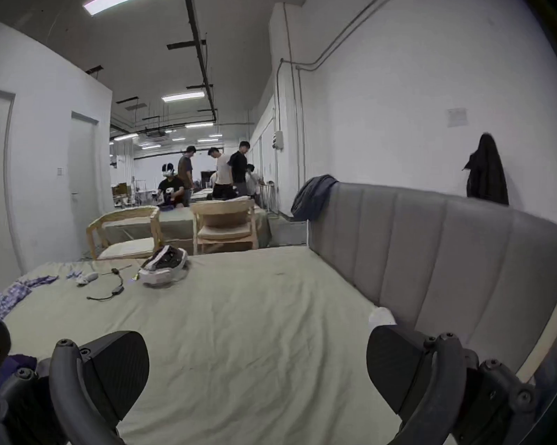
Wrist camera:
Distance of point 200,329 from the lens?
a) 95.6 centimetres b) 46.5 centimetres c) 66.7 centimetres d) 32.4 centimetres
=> b
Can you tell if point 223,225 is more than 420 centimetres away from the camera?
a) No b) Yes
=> a
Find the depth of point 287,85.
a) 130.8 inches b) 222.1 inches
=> a
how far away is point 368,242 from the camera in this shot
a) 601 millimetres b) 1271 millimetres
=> a
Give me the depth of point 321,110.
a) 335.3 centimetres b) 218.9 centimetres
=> a
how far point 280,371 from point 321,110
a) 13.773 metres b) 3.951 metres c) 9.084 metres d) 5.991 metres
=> b
